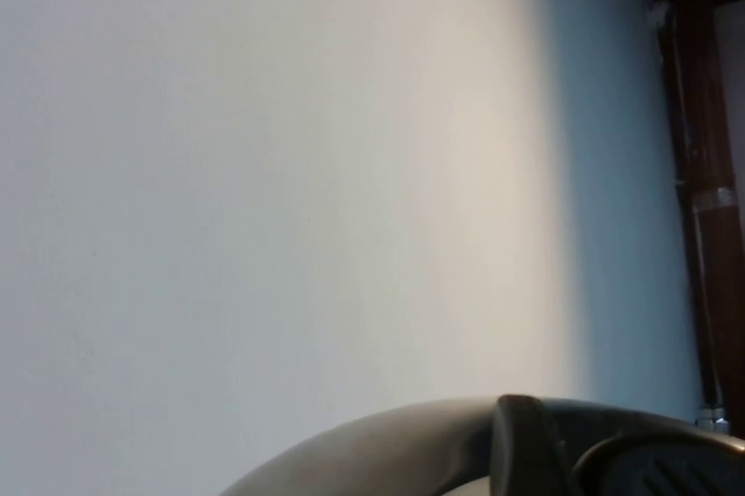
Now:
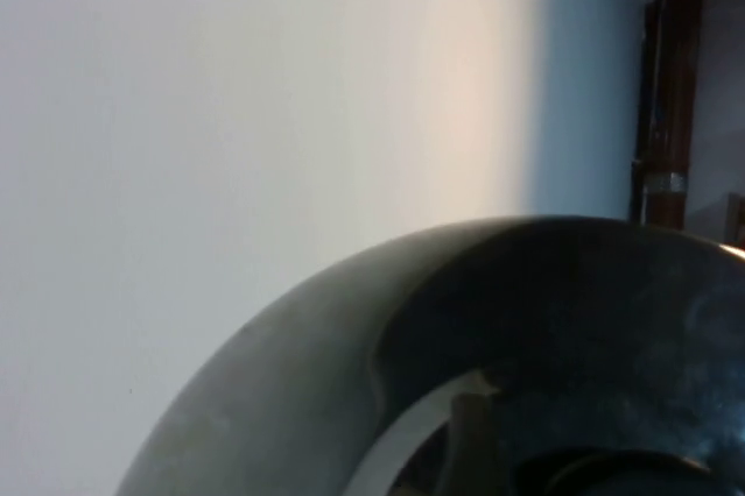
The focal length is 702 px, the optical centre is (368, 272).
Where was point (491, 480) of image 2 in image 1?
on the gripper
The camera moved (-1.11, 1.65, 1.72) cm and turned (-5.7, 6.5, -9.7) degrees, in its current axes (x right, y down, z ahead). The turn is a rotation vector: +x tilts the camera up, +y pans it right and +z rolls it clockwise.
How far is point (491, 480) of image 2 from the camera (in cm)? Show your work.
In image 1: it moves with the camera, so can't triangulate
Depth ≈ 8.4 cm
